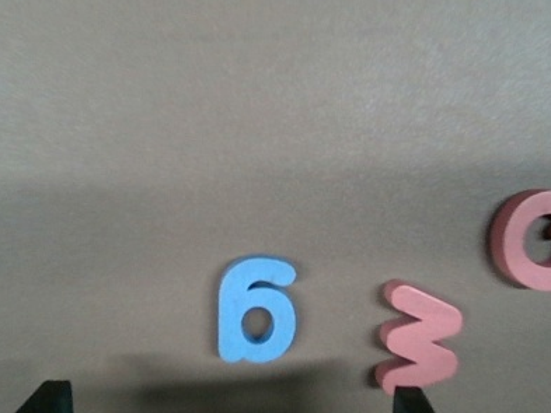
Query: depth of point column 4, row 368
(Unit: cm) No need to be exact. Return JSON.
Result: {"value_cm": 17}
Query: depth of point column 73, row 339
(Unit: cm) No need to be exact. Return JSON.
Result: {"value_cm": 17}
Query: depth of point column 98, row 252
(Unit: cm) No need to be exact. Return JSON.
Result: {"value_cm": 17}
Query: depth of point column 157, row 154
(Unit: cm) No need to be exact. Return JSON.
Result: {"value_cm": 17}
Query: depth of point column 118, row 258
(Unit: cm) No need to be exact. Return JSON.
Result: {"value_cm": 17}
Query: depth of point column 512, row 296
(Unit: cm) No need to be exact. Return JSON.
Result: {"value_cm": 18}
